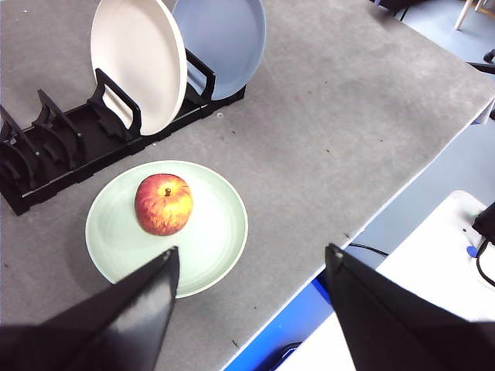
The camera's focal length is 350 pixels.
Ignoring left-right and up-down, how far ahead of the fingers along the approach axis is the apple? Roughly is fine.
28 cm
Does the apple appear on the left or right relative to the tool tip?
left
